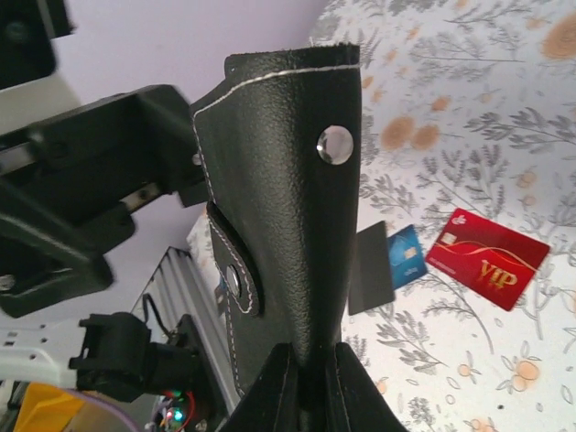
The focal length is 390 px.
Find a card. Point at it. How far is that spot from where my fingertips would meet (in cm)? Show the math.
Where the fingertips would meet: at (317, 362), depth: about 9.5 cm
Card: at (489, 256), depth: about 29.7 cm
Ahead = object depth - fingertip depth = 29.7 - 9.5 = 20.2 cm
Right of the fingertips: about 13.5 cm
Down from the fingertips: about -0.8 cm
Total distance = sqrt(ahead^2 + right^2 + down^2) = sqrt(20.2^2 + 13.5^2 + (-0.8)^2) = 24.3 cm
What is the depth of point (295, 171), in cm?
6.8
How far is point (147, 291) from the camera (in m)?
0.771
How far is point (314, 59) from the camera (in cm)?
6.3
